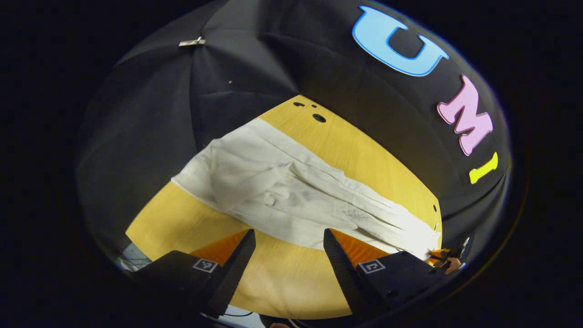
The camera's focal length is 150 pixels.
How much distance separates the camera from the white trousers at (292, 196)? About 227 mm.
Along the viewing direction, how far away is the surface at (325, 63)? About 375 mm.
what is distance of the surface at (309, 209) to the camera About 218 mm.
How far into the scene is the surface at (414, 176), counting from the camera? About 508 mm.
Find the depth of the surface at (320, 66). About 396 mm.
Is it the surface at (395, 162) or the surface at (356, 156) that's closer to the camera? The surface at (356, 156).
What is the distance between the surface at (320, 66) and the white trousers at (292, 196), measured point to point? About 500 mm.
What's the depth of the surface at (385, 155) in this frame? About 488 mm.
